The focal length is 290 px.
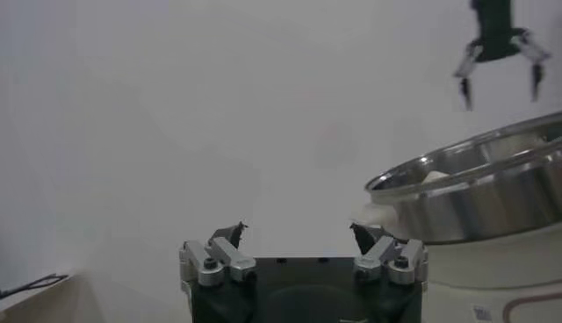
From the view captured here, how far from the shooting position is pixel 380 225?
36.4cm

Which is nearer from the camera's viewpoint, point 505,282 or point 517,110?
point 505,282

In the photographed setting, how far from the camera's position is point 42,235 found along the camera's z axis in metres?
0.66

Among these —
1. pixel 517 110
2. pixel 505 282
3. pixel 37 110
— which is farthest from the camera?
pixel 517 110

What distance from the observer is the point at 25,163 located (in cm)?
66.1

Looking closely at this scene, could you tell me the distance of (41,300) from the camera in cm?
64.3

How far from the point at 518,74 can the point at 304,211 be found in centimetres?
72.3

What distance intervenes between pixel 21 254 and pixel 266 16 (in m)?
0.80

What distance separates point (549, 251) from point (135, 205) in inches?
28.53

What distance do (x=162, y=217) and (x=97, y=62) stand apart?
0.39 m

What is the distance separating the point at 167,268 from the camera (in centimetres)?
68.3

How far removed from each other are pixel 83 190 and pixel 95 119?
0.17 meters

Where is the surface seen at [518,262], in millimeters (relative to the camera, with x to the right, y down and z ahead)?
(239, 101, 289)

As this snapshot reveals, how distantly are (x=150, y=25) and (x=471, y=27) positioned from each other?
851 mm

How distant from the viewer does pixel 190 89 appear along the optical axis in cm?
68.9

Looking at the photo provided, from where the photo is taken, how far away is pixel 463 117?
789mm

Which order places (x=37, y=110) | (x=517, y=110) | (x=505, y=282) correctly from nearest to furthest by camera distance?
(x=505, y=282) → (x=37, y=110) → (x=517, y=110)

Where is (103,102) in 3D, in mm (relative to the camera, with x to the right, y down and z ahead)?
(-420, -141, 671)

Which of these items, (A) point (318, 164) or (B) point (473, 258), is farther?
(A) point (318, 164)

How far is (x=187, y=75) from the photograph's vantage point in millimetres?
688

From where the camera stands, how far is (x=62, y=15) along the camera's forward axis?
2.173 feet

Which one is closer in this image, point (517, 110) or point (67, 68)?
point (67, 68)

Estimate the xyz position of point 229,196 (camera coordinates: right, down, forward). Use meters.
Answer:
(-0.128, 0.081, 0.702)
